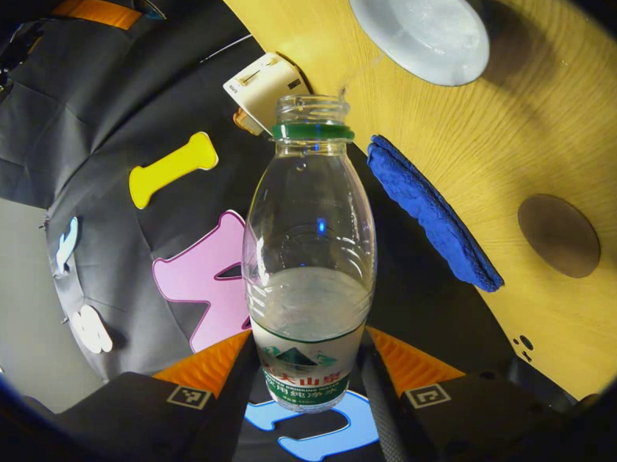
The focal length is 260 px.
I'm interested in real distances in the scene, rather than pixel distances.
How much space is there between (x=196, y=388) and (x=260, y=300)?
54mm

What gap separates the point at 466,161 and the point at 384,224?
1.000 feet

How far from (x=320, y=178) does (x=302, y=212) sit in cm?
1.5

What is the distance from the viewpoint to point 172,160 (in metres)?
0.64

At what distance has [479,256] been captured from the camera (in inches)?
11.83

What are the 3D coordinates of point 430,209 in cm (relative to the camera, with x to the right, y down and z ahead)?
(18.7, -3.6, 35.9)

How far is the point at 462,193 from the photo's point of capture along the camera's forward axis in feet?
0.84

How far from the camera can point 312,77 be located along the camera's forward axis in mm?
385

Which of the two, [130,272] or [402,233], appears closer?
[402,233]

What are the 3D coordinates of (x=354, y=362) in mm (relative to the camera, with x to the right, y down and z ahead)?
(26, 85, 125)

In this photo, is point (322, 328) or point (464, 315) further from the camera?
point (464, 315)

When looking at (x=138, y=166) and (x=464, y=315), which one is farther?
(x=138, y=166)

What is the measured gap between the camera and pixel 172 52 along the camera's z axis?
0.47 m

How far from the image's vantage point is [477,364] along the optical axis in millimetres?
393

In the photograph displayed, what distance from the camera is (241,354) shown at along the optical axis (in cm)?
11.6

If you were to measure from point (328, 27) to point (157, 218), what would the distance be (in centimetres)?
63.8

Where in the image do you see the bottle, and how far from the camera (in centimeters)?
[310,243], 9.1 centimeters

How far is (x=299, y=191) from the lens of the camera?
0.09 metres

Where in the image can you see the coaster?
[558,236]
